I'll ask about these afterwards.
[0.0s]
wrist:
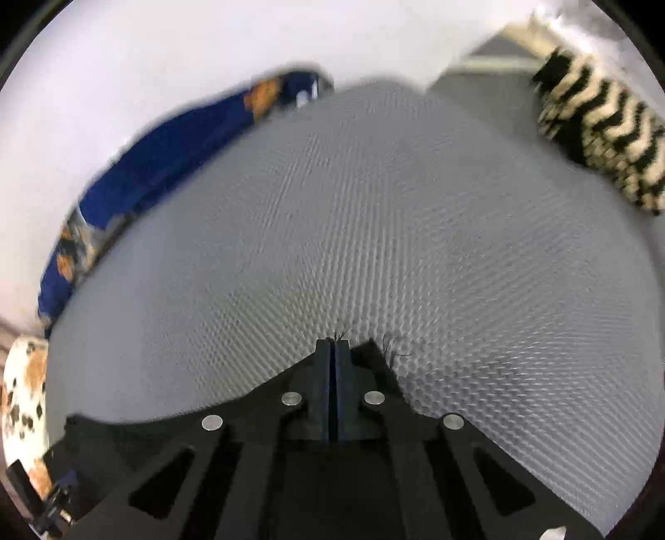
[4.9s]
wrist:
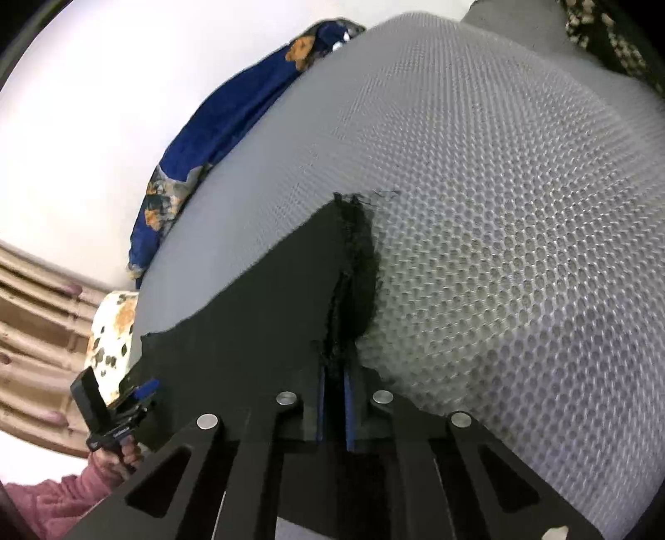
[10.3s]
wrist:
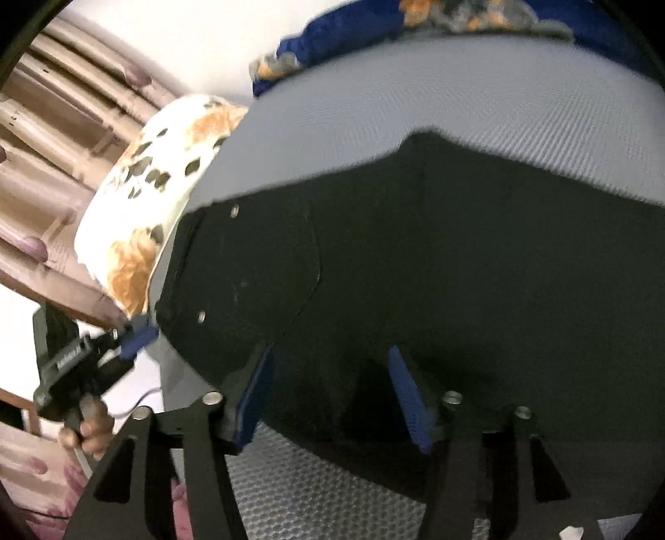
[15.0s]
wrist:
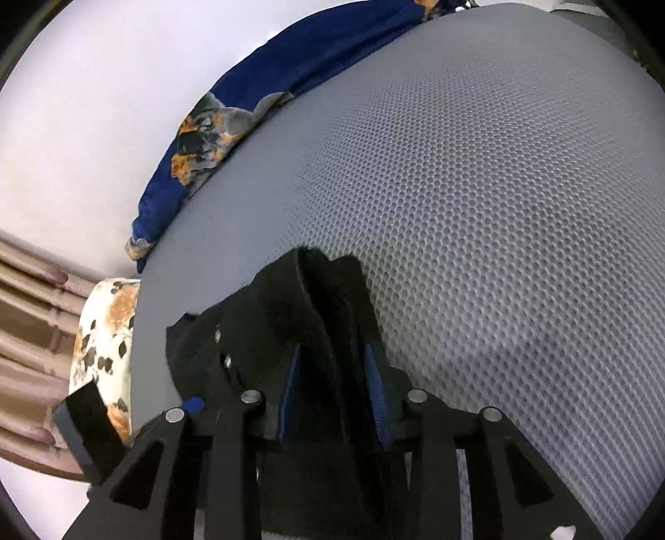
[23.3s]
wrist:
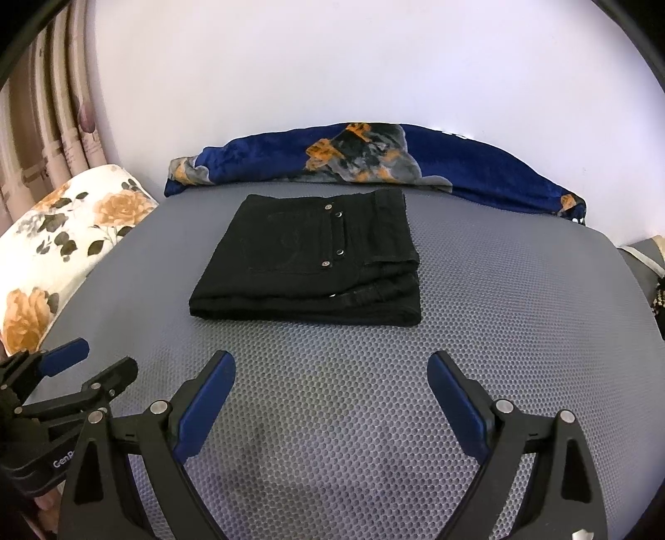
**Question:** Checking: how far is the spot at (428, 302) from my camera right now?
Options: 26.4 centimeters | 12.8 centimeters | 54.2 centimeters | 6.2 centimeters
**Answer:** 26.4 centimeters

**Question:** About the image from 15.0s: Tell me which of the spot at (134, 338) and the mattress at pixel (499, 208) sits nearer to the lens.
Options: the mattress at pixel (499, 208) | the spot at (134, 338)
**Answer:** the mattress at pixel (499, 208)

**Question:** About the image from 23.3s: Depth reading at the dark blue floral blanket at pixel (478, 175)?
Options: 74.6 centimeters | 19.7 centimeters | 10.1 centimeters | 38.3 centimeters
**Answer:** 38.3 centimeters

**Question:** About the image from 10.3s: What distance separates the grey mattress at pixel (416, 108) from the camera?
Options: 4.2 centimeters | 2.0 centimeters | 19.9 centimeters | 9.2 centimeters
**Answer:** 19.9 centimeters

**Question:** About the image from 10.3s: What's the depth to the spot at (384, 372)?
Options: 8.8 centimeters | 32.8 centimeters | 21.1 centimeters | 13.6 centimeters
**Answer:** 13.6 centimeters

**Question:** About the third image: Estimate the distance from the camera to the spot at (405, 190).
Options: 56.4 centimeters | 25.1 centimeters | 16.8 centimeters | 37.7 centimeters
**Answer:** 16.8 centimeters

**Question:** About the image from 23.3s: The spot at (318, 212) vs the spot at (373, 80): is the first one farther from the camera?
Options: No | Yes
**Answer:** No

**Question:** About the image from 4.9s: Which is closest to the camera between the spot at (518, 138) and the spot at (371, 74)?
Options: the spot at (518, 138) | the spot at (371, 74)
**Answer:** the spot at (518, 138)

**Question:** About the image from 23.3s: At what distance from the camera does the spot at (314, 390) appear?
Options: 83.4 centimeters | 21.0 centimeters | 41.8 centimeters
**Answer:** 21.0 centimeters

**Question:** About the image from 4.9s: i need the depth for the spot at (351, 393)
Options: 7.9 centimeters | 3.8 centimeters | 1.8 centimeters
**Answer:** 7.9 centimeters

